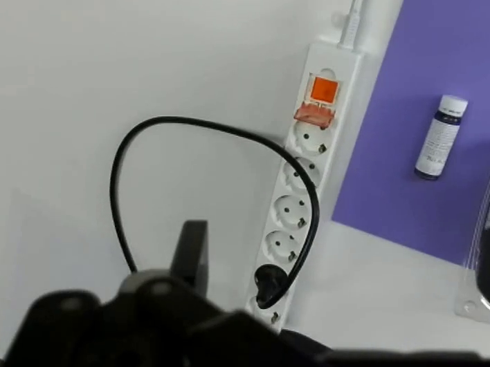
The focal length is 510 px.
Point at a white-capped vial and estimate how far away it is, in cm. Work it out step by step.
Location: (450, 111)
Opposite edges: (424, 178), (456, 97)
Apparent size = sqrt((456 - 424)^2 + (178 - 97)^2) = 87 px
Real size: about 7.9 cm
Depth = focal length * real size / apparent size = 510 * 7.9 / 87 = 46.3 cm
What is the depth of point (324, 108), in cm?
47.3
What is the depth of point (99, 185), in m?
0.633
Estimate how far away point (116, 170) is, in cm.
61.2
